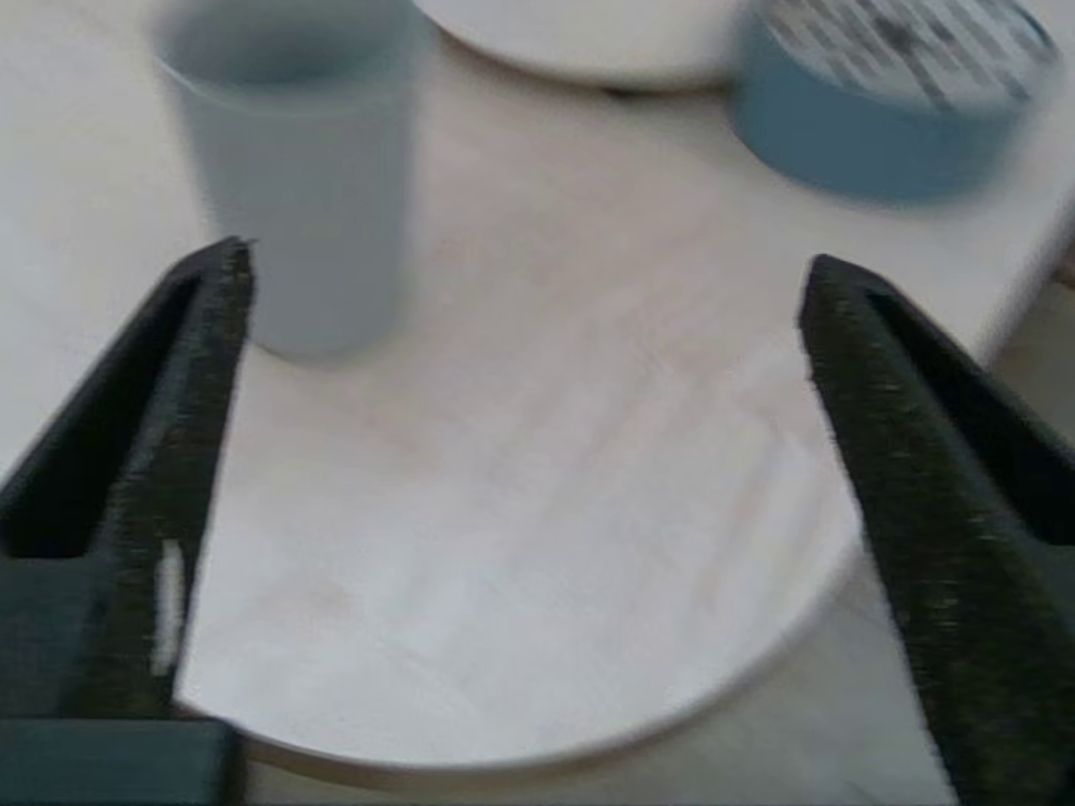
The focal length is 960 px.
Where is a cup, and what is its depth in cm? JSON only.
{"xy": [296, 157], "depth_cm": 29.7}
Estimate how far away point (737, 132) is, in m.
0.458
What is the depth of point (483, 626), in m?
0.280
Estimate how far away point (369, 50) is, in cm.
32.9
